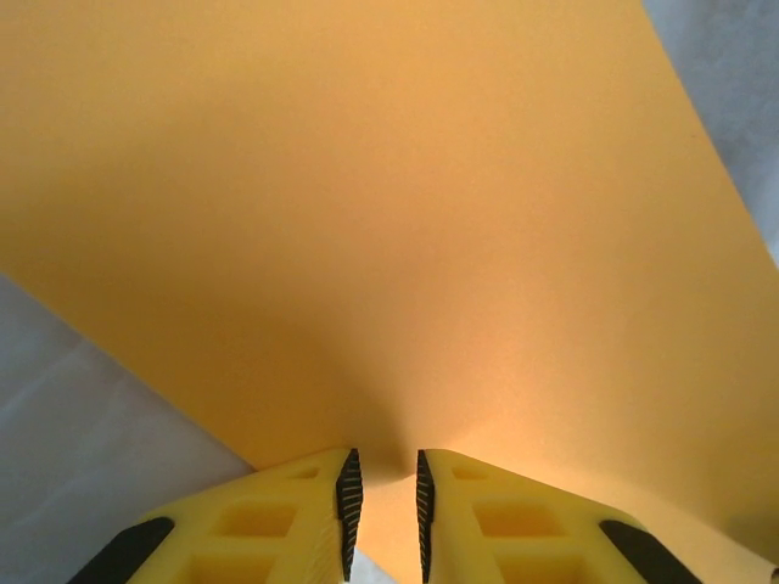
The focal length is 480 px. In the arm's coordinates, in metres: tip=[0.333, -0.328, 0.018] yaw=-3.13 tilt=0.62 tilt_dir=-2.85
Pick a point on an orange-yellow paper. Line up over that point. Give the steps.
Orange-yellow paper: pixel (391, 228)
Going straight down, the gripper lands at: (379, 465)
Offset right in the image ~ 0.002 m
Offset up in the image ~ 0.048 m
Image right, in the arm's axes = (cos(yaw), sin(yaw)) = (cos(-3.13), sin(-3.13)) = (-1.000, -0.012)
Image up, in the arm's axes = (-sin(yaw), cos(yaw)) = (0.012, -1.000)
Move = offset right * image right + offset up * image up = 0.002 * (-1.000, -0.012) + 0.048 * (0.012, -1.000) = (-0.001, -0.048) m
Target = tip + move = (0.333, -0.328) + (-0.001, -0.048) = (0.332, -0.376) m
Distance to move = sqrt((-0.001)**2 + (-0.048)**2) = 0.048 m
Lined up to begin with (within 0.02 m)? 0.048 >= 0.02, so no
